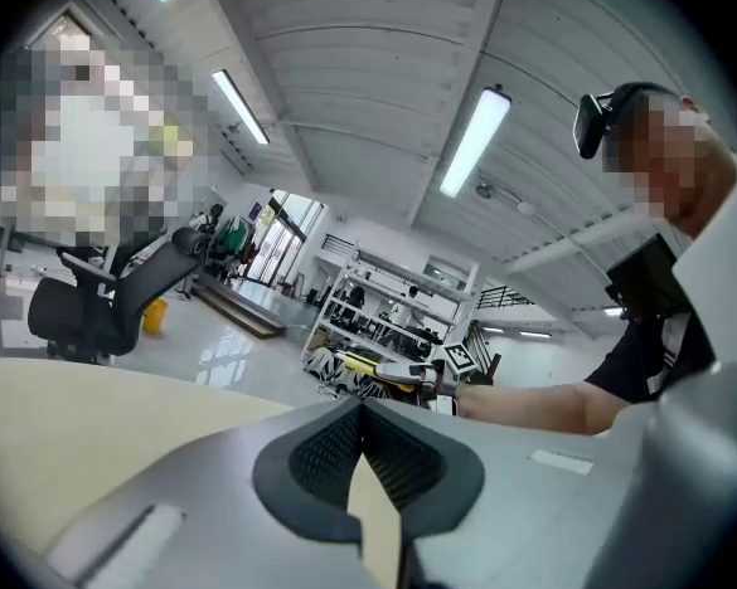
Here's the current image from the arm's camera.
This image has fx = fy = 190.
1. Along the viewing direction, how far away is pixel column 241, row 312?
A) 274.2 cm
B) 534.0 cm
A
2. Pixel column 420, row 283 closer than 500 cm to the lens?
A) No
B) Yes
B
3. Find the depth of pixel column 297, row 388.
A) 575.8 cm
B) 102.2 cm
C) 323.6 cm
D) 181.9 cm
D
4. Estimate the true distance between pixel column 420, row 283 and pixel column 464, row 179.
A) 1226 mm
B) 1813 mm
B
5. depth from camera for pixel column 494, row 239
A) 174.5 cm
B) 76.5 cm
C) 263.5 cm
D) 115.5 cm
C
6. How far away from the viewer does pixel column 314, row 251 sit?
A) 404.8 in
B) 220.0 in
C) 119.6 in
B
